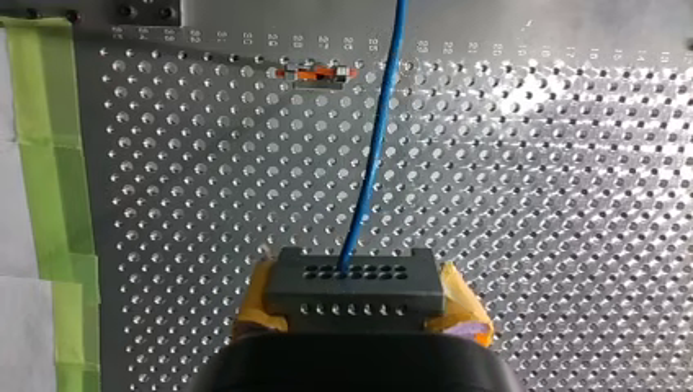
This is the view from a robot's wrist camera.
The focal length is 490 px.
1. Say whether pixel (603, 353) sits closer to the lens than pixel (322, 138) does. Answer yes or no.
No.
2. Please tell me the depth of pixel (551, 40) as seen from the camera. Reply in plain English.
The camera sees pixel (551, 40) at a depth of 397 mm.
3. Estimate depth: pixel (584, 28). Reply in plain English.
From the viewpoint of this photo, pixel (584, 28) is 396 mm away.
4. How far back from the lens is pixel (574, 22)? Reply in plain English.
The estimated depth of pixel (574, 22) from the camera is 394 mm.
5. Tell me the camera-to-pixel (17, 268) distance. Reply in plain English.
Pixel (17, 268) is at a depth of 429 mm.
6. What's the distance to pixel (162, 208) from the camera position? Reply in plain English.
The distance between the lens and pixel (162, 208) is 420 mm.
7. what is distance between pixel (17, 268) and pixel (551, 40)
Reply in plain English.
The distance separating pixel (17, 268) and pixel (551, 40) is roughly 490 mm.
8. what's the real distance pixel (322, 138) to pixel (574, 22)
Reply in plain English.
Measured point to point, pixel (322, 138) and pixel (574, 22) are 221 mm apart.
